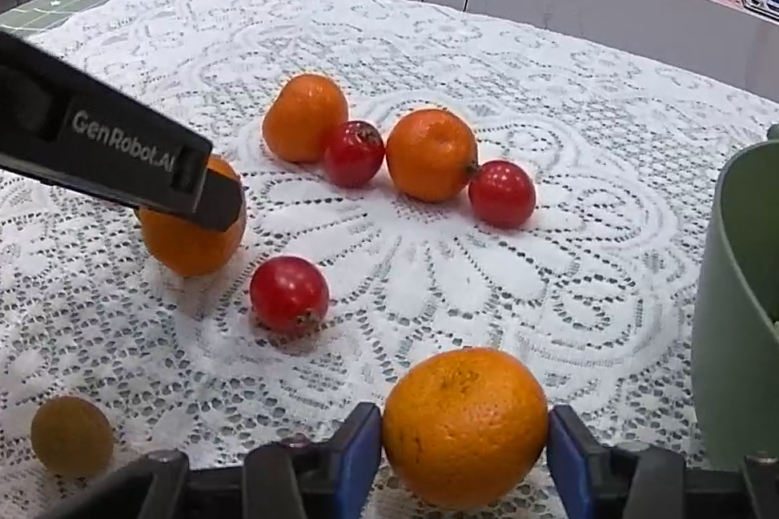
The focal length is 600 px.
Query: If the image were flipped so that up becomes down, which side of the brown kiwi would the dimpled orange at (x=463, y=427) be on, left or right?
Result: right
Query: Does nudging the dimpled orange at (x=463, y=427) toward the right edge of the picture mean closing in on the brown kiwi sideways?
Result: no
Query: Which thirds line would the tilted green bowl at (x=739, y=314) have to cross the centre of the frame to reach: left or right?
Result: left
